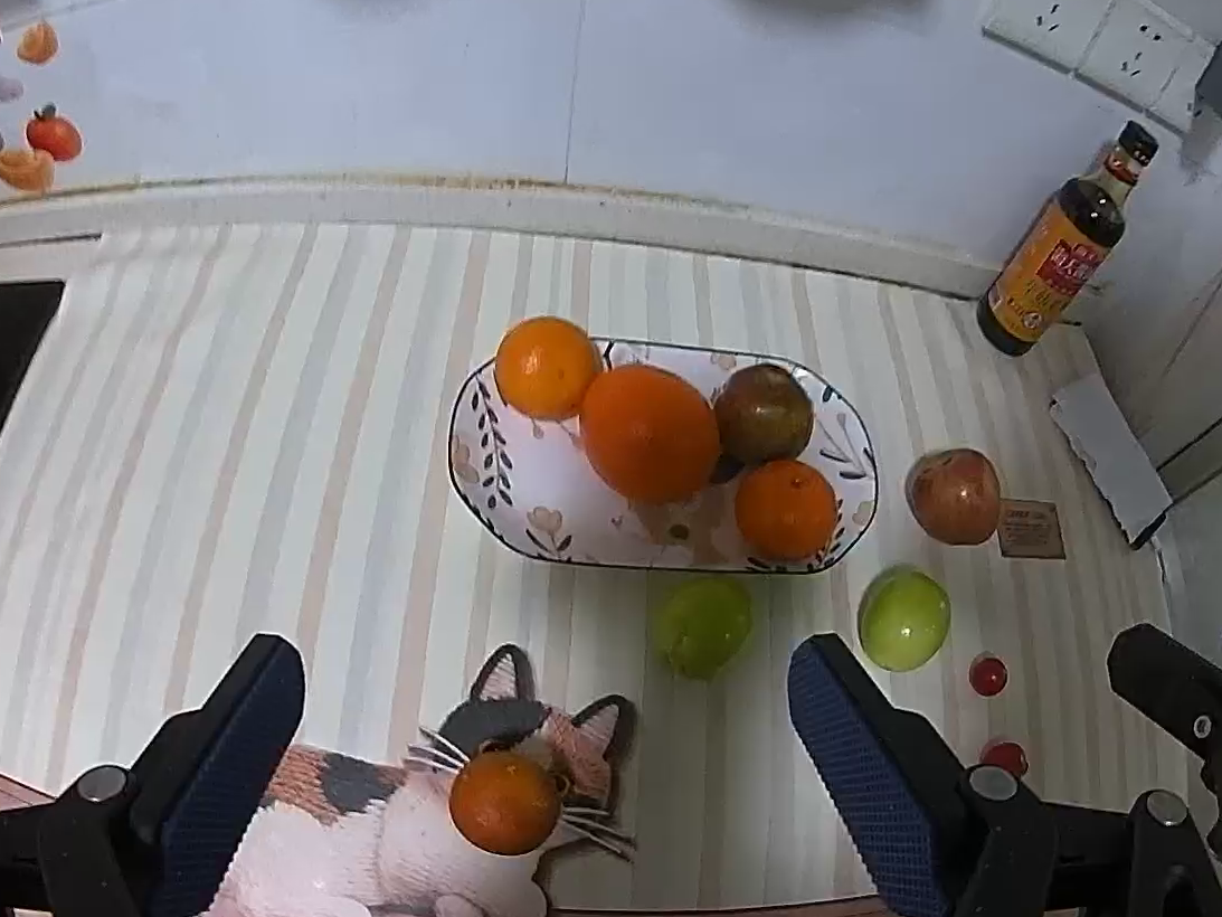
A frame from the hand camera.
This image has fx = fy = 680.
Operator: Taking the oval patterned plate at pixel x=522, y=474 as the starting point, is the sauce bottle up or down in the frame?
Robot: up
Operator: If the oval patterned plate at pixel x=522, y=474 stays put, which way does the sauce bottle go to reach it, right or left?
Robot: left
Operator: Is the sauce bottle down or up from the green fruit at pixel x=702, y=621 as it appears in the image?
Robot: up
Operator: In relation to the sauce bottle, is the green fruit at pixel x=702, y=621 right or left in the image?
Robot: left
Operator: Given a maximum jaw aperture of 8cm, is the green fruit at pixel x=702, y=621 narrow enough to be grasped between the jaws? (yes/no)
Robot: yes
